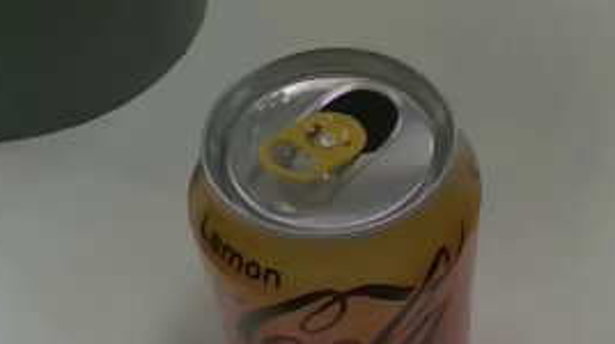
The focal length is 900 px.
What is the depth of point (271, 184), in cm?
18.5
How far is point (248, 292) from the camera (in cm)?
18.8
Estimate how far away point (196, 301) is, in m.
0.313
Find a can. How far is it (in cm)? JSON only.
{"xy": [340, 301], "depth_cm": 18.4}
